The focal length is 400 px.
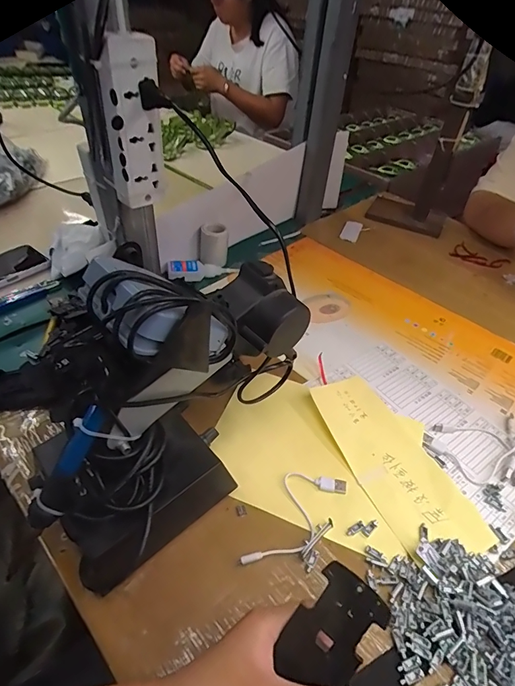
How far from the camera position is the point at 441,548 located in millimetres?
358

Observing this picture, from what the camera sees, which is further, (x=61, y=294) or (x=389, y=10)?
(x=389, y=10)

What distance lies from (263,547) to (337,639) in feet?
0.343

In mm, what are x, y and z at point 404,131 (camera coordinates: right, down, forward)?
(487, -701, 1327)

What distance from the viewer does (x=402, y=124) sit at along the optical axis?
1.366m

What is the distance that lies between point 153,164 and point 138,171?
1.9cm

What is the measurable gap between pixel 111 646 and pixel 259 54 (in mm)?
1622

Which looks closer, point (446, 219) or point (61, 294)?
point (61, 294)

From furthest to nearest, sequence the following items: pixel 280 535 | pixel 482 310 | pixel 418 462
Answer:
pixel 482 310 → pixel 418 462 → pixel 280 535

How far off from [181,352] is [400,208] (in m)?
0.744

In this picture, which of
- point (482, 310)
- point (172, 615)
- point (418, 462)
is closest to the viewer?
point (172, 615)

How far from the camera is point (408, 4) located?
204.6 cm

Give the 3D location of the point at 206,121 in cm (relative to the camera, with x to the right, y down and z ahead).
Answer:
(-14.5, -62.8, 113.2)

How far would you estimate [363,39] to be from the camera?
2.331 metres

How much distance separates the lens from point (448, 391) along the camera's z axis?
0.501 m

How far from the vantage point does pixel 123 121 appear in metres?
0.410

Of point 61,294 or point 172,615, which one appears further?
point 61,294

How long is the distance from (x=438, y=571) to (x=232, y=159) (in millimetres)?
1131

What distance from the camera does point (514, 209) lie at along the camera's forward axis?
30.21 inches

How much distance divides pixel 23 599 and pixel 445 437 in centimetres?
80.3

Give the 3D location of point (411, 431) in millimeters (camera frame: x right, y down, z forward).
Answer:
(173, 100, 450)

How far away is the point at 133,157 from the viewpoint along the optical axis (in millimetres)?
441

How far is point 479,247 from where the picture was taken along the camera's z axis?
2.543ft
